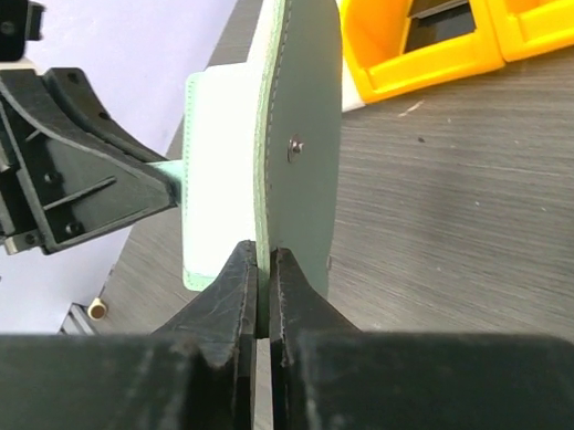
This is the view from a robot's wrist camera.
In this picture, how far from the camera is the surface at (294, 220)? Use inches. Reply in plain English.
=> Roughly 5.3 inches.
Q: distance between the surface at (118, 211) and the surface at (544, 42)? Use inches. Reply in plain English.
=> Estimated: 11.0 inches.
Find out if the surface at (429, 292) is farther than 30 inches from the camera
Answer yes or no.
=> no
